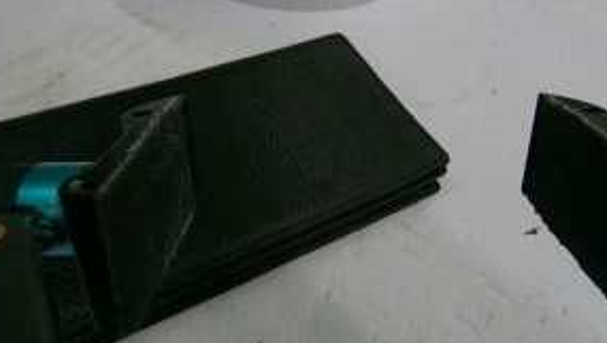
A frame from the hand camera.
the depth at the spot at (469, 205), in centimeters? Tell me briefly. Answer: Measured from the camera, the spot at (469, 205) is 19.0 cm away.
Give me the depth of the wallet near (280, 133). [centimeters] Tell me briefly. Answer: The wallet near (280, 133) appears at a camera distance of 18.3 cm.
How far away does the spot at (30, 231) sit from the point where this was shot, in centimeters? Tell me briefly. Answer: In camera coordinates, the spot at (30, 231) has a depth of 6.8 cm.
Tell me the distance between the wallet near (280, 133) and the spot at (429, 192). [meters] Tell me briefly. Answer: The wallet near (280, 133) and the spot at (429, 192) are 0.066 m apart.
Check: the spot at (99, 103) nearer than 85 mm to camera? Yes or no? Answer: no
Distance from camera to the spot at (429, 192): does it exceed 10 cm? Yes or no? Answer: yes
